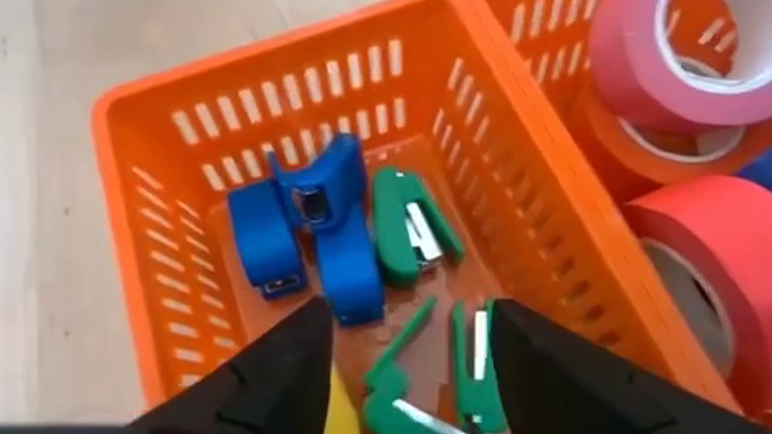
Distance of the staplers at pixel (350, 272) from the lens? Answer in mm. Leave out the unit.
161
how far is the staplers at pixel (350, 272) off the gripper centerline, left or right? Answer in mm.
16 left
